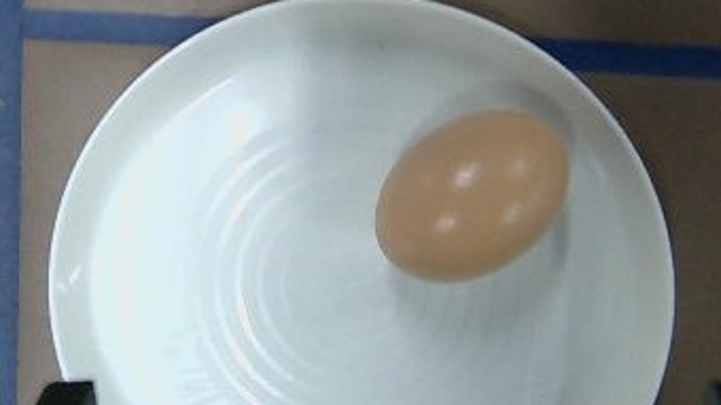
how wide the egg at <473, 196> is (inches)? Close to 1.7 in.
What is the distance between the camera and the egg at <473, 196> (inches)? Looks like 11.1 in.
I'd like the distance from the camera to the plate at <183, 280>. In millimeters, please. It's 303 mm away.
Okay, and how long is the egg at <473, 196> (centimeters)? It's 6.2 cm long.
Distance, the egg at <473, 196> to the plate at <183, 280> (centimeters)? About 9.3 cm.
